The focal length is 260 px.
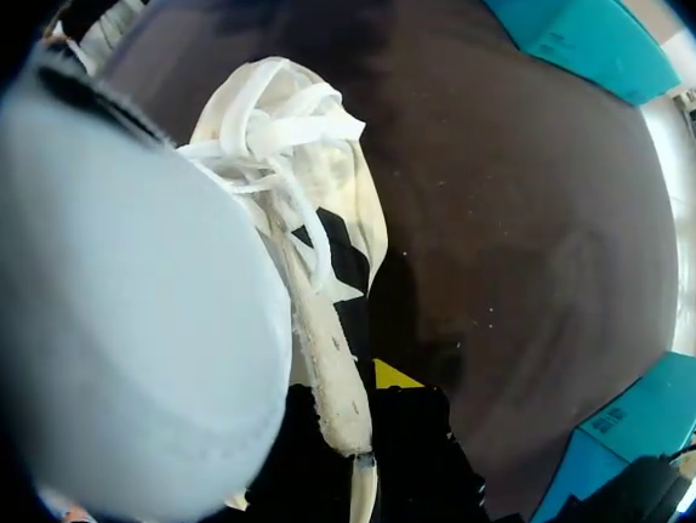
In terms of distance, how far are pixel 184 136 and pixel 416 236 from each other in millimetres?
205

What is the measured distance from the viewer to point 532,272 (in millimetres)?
151

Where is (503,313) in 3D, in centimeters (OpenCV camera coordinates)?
(10.8, 3.6, 15.2)

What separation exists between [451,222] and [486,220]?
0.089ft

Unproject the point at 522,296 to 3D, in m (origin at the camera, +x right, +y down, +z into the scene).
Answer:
(0.124, 0.025, 0.151)

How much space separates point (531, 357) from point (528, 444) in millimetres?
100

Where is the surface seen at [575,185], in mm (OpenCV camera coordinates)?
(197, -70, 150)

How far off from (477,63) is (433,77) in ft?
0.183

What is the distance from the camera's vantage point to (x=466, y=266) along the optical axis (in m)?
0.154

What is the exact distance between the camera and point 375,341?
0.156 meters

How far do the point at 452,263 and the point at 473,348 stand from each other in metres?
0.061

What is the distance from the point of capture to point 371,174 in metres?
0.158

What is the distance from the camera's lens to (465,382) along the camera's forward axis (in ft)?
0.498

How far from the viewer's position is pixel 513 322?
0.151 metres

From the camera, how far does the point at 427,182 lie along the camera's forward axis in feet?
0.513

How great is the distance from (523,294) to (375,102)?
17.6cm

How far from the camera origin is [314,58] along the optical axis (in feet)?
0.535

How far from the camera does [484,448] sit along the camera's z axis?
14.8 cm
